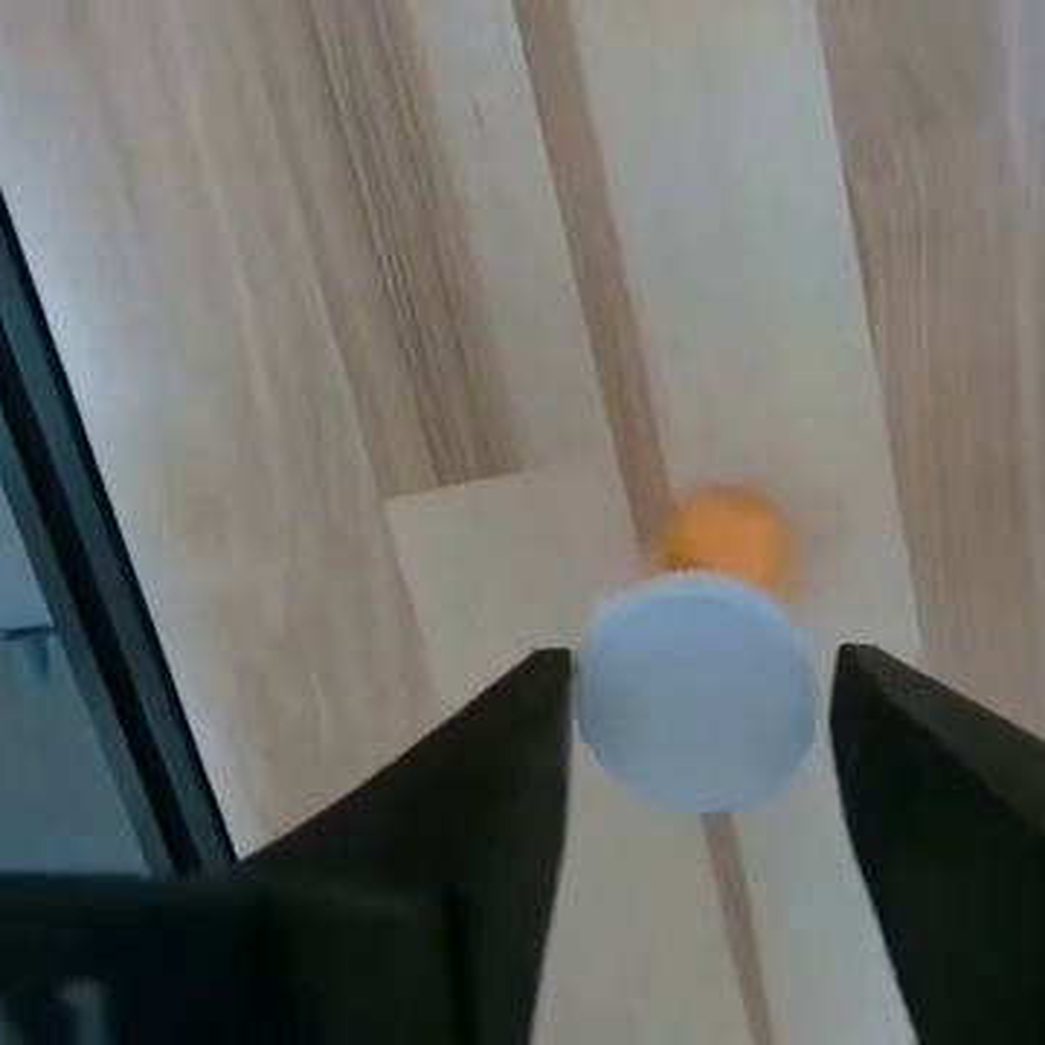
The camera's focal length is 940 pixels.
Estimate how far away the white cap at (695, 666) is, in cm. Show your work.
Actual span: about 2.8 cm
Opposite edges: (695, 573), (695, 811)
Span in pixels = 811 - 573 = 238 px
Depth = focal length * actual span / span in pixels = 940 * 2.8 / 238 = 11.1 cm
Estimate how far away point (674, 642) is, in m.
0.102
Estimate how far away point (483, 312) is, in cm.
15.5
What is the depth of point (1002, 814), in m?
0.067
